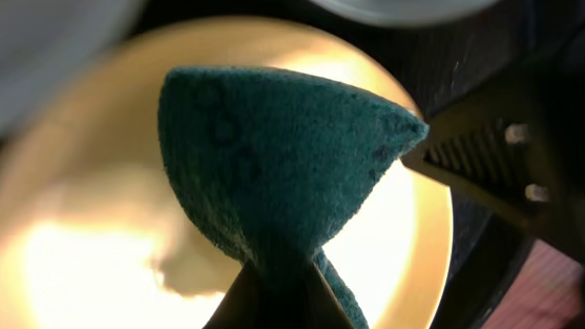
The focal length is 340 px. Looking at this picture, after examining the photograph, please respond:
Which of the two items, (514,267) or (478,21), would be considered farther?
(514,267)

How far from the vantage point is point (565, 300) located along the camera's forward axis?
24.5 centimetres

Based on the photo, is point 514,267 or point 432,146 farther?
point 514,267

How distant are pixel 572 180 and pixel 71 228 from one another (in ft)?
0.535

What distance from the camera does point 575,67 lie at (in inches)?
3.25

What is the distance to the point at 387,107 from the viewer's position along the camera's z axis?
0.281 feet

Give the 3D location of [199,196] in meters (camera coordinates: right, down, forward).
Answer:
(-0.024, 0.008, 0.088)

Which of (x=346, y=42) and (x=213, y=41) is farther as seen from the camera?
(x=346, y=42)

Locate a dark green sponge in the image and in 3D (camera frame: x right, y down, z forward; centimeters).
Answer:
(277, 166), at (-0.3, 0.0, 7.8)

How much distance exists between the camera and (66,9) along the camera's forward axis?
114 millimetres

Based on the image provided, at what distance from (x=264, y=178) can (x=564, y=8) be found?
0.200 metres

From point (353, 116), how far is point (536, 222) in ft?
0.260

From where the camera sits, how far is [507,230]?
0.682ft

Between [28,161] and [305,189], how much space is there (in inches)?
4.09

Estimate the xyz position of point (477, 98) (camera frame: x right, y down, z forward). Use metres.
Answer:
(0.059, -0.021, 0.111)

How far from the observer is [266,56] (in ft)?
0.444

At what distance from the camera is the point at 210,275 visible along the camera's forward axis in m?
0.145

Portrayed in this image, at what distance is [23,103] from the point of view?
11.4 cm
